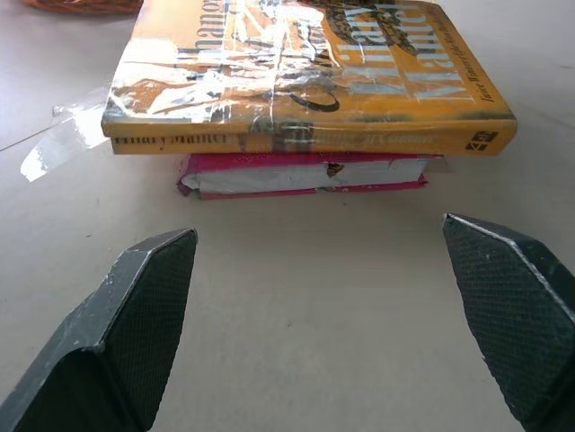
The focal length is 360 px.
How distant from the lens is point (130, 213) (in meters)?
0.207

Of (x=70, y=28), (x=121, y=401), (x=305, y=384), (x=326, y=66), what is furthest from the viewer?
(x=70, y=28)

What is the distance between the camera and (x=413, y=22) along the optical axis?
255mm

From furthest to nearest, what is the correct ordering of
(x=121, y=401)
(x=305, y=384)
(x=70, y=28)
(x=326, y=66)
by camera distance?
(x=70, y=28)
(x=326, y=66)
(x=305, y=384)
(x=121, y=401)

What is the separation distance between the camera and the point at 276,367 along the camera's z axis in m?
0.155

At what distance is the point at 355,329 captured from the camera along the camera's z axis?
0.167 meters

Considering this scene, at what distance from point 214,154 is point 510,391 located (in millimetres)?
167

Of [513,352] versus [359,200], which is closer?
[513,352]

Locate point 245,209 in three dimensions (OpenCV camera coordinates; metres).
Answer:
(-0.025, -0.005, 0.215)

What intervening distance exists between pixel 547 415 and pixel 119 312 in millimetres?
79

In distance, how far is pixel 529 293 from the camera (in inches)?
2.61

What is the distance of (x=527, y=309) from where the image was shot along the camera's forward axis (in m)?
0.067

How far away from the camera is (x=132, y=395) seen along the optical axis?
6.3cm

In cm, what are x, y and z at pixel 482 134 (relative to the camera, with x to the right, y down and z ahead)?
(10.7, -4.5, 19.2)

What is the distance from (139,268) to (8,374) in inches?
5.17

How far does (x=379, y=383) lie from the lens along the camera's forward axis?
0.495ft

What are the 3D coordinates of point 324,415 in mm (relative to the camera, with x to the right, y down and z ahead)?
(15, 81, 143)

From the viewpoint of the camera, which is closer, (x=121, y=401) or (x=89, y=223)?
(x=121, y=401)

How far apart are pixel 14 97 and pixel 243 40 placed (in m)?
0.193

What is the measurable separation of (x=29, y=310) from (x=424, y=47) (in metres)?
0.274

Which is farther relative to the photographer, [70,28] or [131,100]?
[70,28]

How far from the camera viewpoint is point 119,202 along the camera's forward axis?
0.212 meters

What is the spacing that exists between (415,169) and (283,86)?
9.6cm
